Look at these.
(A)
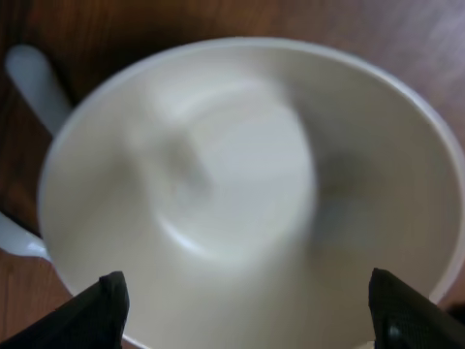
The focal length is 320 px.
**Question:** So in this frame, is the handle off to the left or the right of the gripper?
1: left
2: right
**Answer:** 1

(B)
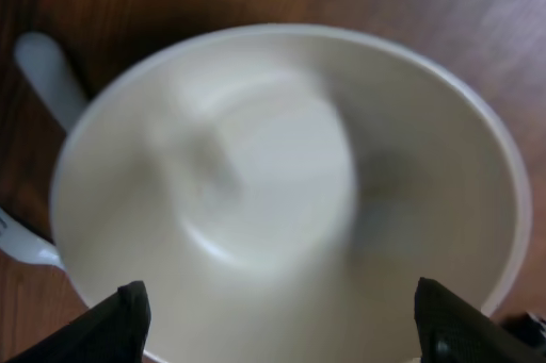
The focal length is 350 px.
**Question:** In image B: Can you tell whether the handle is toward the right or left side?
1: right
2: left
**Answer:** 2

